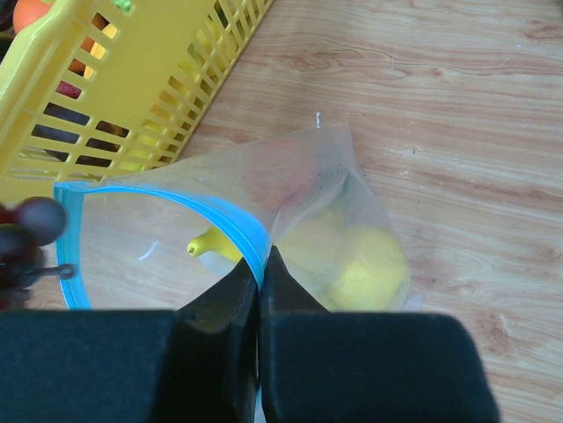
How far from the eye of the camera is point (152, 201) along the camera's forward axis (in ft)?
1.366

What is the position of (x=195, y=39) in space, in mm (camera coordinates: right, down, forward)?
(-74, -151, 302)

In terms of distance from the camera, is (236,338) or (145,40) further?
(145,40)

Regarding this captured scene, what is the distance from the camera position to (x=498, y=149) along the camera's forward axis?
1.145 ft

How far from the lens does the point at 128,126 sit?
0.286m

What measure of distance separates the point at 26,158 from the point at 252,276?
189 mm

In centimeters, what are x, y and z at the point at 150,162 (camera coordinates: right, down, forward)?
(-13.1, -4.8, 35.0)

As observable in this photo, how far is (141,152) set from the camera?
331 millimetres

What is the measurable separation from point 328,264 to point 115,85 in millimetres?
246

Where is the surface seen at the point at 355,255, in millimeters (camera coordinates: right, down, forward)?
(79, 46, 351)

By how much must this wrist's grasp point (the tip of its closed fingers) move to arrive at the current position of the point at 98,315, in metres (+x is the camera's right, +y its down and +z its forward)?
(-0.011, -0.009, -0.115)

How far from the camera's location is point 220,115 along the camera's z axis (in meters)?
0.408

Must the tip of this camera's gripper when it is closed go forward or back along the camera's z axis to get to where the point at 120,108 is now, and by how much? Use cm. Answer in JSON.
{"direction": "forward", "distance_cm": 11.6}

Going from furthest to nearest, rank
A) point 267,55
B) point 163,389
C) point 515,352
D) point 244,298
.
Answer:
point 267,55 > point 515,352 > point 244,298 > point 163,389

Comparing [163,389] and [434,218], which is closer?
[163,389]

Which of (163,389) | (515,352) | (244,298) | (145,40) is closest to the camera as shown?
(163,389)

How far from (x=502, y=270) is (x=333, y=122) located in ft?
0.759

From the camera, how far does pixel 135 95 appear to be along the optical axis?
271 millimetres

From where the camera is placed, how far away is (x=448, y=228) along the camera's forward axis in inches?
13.87

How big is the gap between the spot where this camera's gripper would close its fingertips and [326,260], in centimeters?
21.3

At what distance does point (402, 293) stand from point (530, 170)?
7.04 inches

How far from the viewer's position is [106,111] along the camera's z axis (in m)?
0.252

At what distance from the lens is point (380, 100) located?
0.375 meters

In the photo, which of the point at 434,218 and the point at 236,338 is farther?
the point at 434,218

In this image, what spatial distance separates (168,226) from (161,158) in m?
0.083

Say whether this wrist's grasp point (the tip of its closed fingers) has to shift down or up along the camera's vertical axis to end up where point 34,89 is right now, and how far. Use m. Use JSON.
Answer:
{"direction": "up", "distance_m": 0.084}

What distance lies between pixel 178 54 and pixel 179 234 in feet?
0.663
